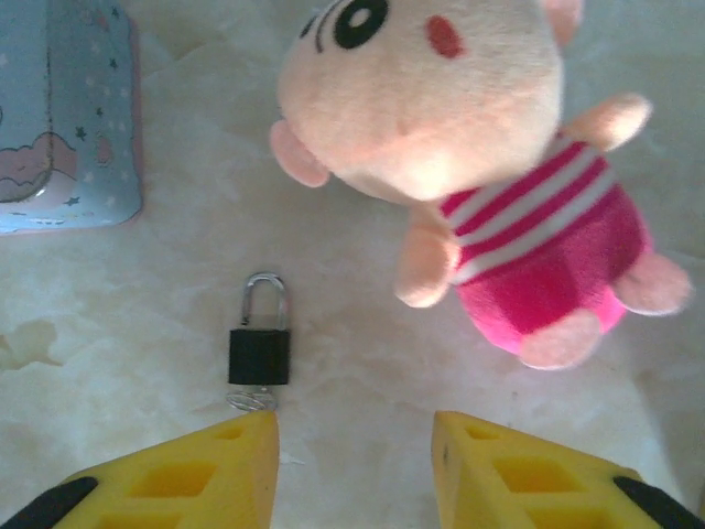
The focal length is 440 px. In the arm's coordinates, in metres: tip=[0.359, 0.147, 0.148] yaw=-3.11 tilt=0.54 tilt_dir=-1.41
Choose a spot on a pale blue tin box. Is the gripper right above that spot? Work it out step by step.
Pale blue tin box: pixel (69, 55)
Where the gripper would land: (374, 357)
Offset right in the picture ≈ -0.130 m
Offset up in the picture ≈ 0.137 m
Picture right, in the arm's axes = (cos(yaw), sin(yaw)) = (cos(-3.11), sin(-3.11)) = (-1.000, -0.032)
Picture up, in the arm's axes = (-sin(yaw), cos(yaw)) = (0.032, -1.000)
Move = offset right × picture right + offset up × picture up = -0.130 × (-1.000, -0.032) + 0.137 × (0.032, -1.000) = (0.134, -0.133) m
Target = tip + move = (0.359, 0.147) + (0.134, -0.133) = (0.493, 0.014) m
Length of the move = √(0.134² + (-0.133)²) = 0.189 m
Lined up (within 0.02 m)? 0.189 ≥ 0.02, so no
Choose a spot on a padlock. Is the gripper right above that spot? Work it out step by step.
Padlock: pixel (258, 349)
Where the gripper would land: (374, 357)
Offset right in the picture ≈ -0.060 m
Offset up in the picture ≈ 0.005 m
Picture right, in the arm's axes = (cos(yaw), sin(yaw)) = (cos(-3.11), sin(-3.11)) = (-1.000, -0.032)
Picture up, in the arm's axes = (-sin(yaw), cos(yaw)) = (0.032, -1.000)
Move = offset right × picture right + offset up × picture up = -0.060 × (-1.000, -0.032) + 0.005 × (0.032, -1.000) = (0.060, -0.003) m
Target = tip + move = (0.359, 0.147) + (0.060, -0.003) = (0.419, 0.144) m
Length of the move = √(0.060² + (-0.003)²) = 0.060 m
Lined up (within 0.02 m)? 0.060 ≥ 0.02, so no
